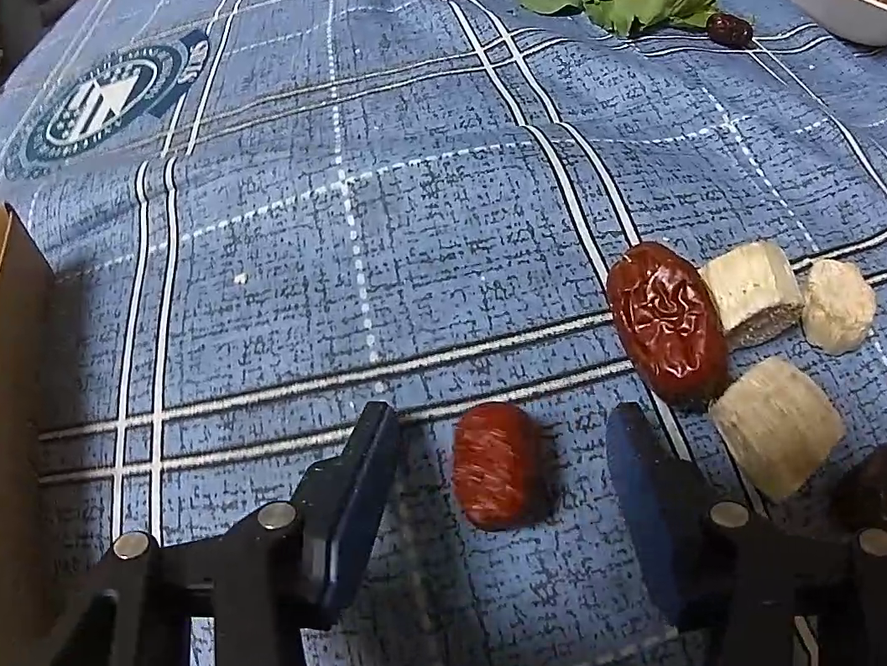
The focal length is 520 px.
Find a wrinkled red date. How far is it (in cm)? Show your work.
Pixel: (662, 303)
Edge pixels: (620, 338), (715, 309)
Span in pixels = √((715 − 620)² + (338 − 309)²) = 99 px
True span ≈ 2.5 cm
Distance from the camera = focal length × true span ÷ span in pixels = 520 × 2.5 ÷ 99 = 13.1 cm
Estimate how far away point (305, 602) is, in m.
0.063
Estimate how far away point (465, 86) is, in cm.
21.2
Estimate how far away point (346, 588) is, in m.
0.070
